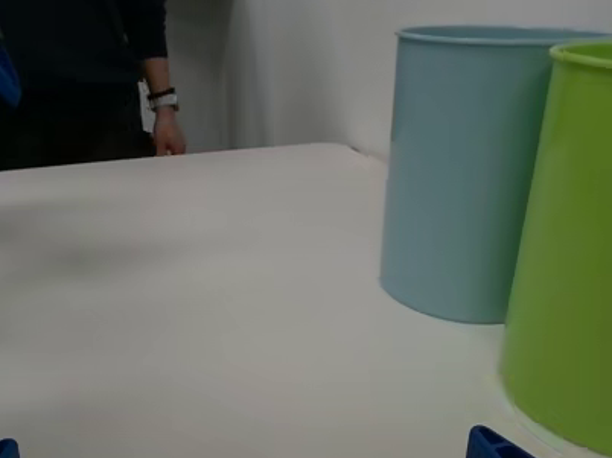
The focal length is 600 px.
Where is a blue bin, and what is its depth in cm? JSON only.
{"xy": [466, 130], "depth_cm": 42.9}
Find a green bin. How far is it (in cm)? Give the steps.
Location: (557, 353)
Edges: (556, 47), (556, 432)
Span in the image = 432 - 47 = 385 px
Real span ≈ 22.8 cm
Distance from the camera = focal length · real span / span in the image = 600 · 22.8 / 385 = 35.5 cm
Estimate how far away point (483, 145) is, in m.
0.427
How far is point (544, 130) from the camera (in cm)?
35.3
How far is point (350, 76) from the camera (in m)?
1.012
